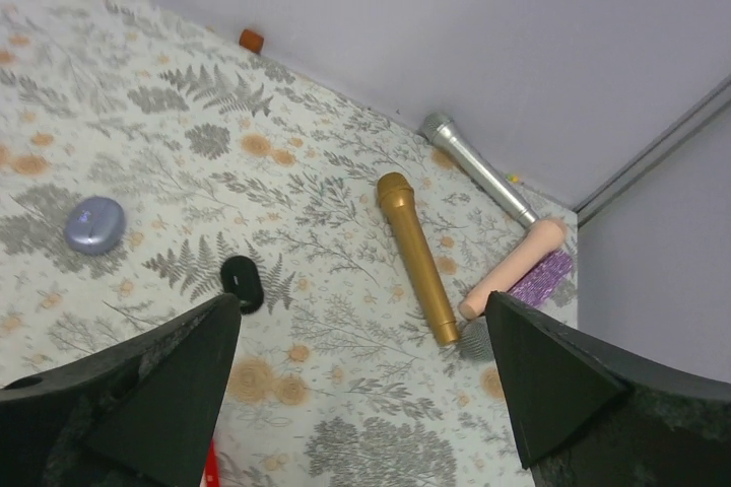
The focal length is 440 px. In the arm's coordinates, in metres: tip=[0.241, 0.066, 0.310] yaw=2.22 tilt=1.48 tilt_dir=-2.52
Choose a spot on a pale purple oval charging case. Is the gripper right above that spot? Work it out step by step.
Pale purple oval charging case: pixel (95, 220)
Going straight down, the gripper lands at: (256, 454)
Error right in the image ≈ -0.194 m
Error up in the image ≈ 0.208 m
Image right, in the arm's axes = (cos(yaw), sin(yaw)) = (cos(2.22), sin(2.22)) = (-0.605, 0.797)
Image up, in the arm's axes = (-sin(yaw), cos(yaw)) = (-0.797, -0.605)
Move = error right × image right + error up × image up = -0.194 × (-0.605, 0.797) + 0.208 × (-0.797, -0.605) = (-0.048, -0.280) m
Target = tip + move = (0.241, 0.066) + (-0.048, -0.280) = (0.193, -0.214) m
Distance to move = √((-0.048)² + (-0.280)²) = 0.284 m
Lined up (within 0.02 m)? 0.284 ≥ 0.02, so no
